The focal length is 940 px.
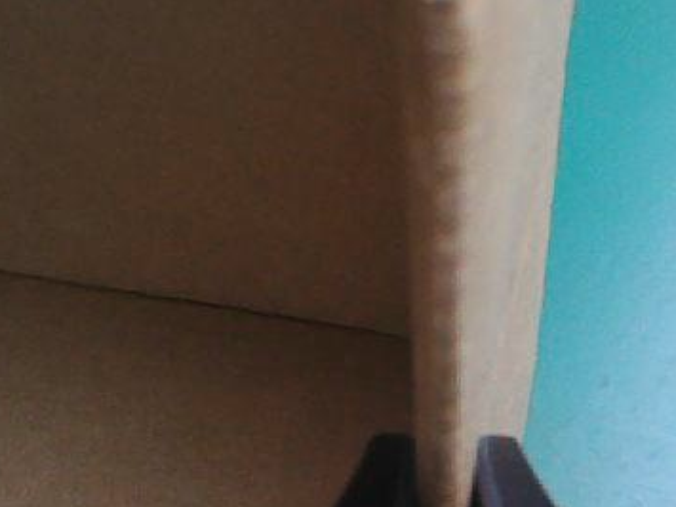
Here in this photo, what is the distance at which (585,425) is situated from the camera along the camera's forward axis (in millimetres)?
218

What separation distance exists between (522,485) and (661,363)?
136mm

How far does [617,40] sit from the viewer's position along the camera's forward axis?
0.293 m

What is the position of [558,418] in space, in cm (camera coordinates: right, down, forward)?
(5.3, 3.9, 22.0)

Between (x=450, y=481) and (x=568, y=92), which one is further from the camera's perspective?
(x=568, y=92)

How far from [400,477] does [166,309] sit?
0.492 ft

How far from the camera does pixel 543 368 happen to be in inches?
9.00

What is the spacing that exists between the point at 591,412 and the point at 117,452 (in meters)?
0.110

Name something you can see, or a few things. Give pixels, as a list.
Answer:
- side panel [494, 132]

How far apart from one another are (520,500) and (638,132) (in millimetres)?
194

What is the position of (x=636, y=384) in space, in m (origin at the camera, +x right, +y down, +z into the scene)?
(0.072, 0.032, 0.222)

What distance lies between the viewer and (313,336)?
23.8cm

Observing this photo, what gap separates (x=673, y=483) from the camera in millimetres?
206

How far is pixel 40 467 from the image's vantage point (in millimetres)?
218

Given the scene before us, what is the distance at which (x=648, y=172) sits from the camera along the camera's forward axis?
10.20 inches

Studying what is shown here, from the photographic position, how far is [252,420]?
0.223 m

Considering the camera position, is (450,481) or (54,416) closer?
(450,481)
